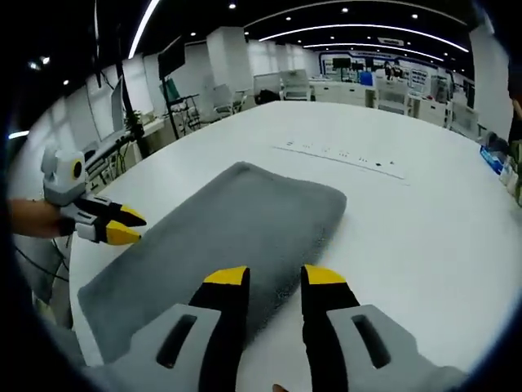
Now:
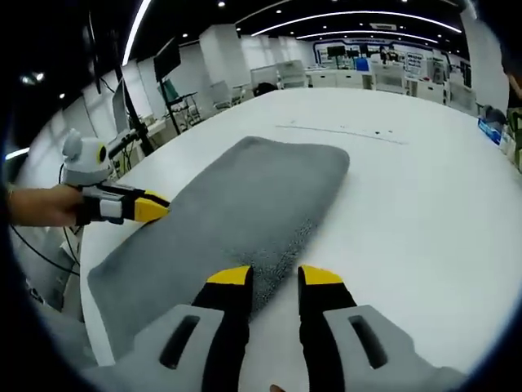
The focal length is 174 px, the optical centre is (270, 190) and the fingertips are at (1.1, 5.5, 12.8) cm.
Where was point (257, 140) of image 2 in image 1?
[249, 167]
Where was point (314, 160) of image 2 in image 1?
[308, 200]
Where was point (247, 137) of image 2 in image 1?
[238, 163]
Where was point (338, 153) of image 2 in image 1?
[334, 194]
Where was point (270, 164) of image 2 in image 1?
[260, 200]
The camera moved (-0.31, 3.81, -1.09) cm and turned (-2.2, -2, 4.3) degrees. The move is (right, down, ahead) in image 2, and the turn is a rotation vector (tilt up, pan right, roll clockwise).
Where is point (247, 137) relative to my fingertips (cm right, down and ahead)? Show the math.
Match in image 1: (238, 163)
Lens distortion: too large to triangulate
Depth ≈ 28.2 cm
Right of the camera ≈ -3.8 cm
Down from the camera ≈ -9.0 cm
From the fingertips = (right, down, depth) − fingertips = (-3.8, -9.0, 28.2) − (1.1, 5.5, 12.8) = (-4.9, -14.5, 15.4) cm
Would closing now pinch that exact spot? no
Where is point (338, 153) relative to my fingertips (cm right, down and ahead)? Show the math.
Match in image 1: (334, 194)
Lens distortion: too large to triangulate
Depth ≈ 20.2 cm
Right of the camera ≈ 8.5 cm
Down from the camera ≈ -4.7 cm
From the fingertips = (right, down, depth) − fingertips = (8.5, -4.7, 20.2) − (1.1, 5.5, 12.8) = (7.4, -10.2, 7.4) cm
Would closing now pinch that exact spot? no
